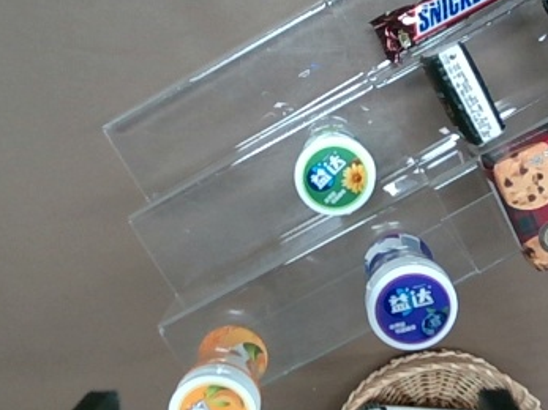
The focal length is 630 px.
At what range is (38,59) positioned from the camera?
585 mm

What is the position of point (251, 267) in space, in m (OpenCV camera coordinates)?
(-0.019, 0.055, 0.563)

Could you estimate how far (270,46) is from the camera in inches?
21.94

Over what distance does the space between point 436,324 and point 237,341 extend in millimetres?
168

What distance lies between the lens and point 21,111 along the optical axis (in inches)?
23.46

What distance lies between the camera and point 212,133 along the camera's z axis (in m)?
0.580

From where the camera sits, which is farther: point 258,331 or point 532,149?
point 258,331

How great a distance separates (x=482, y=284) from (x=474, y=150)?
0.216 meters

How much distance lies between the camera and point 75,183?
60.8 centimetres

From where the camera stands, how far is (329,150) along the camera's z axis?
1.255 feet

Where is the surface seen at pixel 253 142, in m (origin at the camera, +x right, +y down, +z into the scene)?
(-0.018, -0.057, 0.576)

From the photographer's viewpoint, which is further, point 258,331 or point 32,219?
point 32,219

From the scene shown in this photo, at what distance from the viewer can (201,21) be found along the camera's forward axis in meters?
0.563

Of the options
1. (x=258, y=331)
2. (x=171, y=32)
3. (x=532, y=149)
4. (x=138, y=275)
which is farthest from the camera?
(x=138, y=275)

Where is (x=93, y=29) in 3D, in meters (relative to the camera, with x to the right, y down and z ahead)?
(-0.158, -0.157, 0.574)

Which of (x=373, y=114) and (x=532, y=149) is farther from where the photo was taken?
(x=373, y=114)

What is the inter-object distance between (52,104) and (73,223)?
11.1 centimetres

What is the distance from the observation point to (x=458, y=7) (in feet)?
1.370

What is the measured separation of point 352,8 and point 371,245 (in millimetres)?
219

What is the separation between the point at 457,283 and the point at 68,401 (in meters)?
0.404

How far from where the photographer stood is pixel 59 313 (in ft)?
2.099

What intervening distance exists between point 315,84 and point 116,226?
0.231 meters

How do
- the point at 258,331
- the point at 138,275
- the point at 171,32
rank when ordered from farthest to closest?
1. the point at 138,275
2. the point at 171,32
3. the point at 258,331
